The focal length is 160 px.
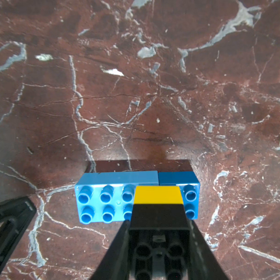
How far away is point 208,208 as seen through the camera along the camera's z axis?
146mm

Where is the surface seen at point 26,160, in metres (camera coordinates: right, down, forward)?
(-0.093, 0.016, 0.143)

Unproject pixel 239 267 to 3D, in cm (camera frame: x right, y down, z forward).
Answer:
(11.1, 13.1, 16.3)

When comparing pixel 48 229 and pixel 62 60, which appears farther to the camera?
pixel 48 229

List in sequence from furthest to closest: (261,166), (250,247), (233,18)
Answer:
1. (250,247)
2. (261,166)
3. (233,18)

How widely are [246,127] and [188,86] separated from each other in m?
0.060

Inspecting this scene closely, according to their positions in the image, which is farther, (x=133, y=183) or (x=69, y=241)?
(x=69, y=241)

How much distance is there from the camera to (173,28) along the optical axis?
0.109 metres

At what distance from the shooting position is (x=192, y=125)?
0.126 m

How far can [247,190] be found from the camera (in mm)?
139

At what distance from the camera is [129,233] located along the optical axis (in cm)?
8.4

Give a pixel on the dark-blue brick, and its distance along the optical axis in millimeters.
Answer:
(178, 178), 129 millimeters

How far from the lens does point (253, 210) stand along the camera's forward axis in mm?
144

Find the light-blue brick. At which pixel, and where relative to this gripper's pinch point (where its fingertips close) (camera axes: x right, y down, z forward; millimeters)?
(104, 194), offset (-38, -12, 27)

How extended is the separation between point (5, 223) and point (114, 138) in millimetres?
94

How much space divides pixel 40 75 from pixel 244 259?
252 millimetres

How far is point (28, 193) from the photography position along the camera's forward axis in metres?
0.152

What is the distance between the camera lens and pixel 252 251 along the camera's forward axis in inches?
6.18
